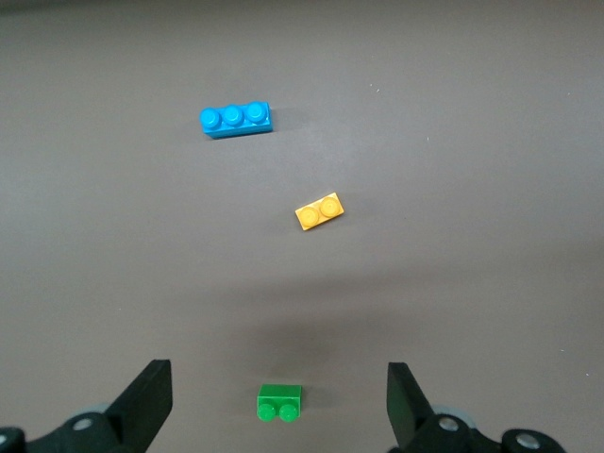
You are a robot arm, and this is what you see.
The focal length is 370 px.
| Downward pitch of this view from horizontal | 86° |
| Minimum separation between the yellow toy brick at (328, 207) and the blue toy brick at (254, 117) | 118 millimetres |
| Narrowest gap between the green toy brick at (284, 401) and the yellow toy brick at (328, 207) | 241 millimetres |
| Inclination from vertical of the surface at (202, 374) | 90° |
